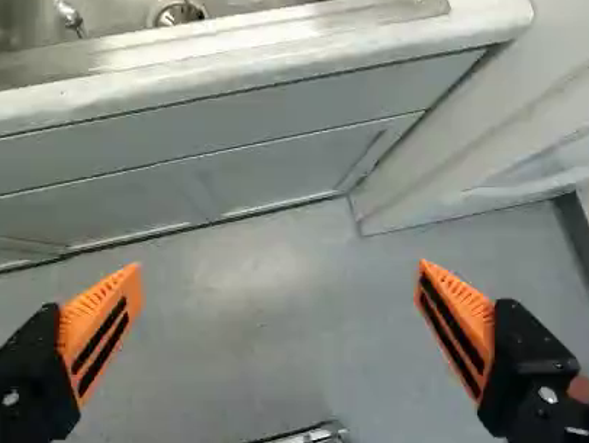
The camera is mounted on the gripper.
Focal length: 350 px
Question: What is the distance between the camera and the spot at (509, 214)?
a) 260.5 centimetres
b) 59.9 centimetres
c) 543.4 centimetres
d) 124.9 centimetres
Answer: d) 124.9 centimetres

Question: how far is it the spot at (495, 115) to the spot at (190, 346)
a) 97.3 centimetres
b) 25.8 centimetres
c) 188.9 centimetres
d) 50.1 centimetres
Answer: a) 97.3 centimetres

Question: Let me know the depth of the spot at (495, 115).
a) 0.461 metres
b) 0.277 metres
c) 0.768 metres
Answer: a) 0.461 metres

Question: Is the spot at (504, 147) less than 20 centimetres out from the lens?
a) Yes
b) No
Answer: b) No

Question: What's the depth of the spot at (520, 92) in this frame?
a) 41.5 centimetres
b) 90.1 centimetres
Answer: a) 41.5 centimetres

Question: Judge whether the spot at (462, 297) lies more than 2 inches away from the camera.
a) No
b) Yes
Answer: b) Yes

